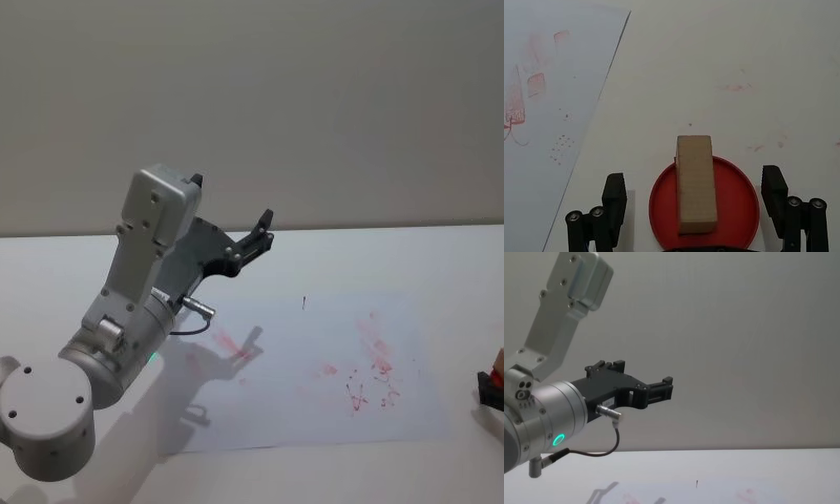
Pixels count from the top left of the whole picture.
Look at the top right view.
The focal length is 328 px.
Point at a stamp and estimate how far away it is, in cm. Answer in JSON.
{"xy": [694, 183], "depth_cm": 18.3}
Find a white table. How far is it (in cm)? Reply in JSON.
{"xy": [818, 21], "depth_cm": 28.0}
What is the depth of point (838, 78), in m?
0.255
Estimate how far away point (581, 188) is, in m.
0.214
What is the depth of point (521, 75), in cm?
25.1
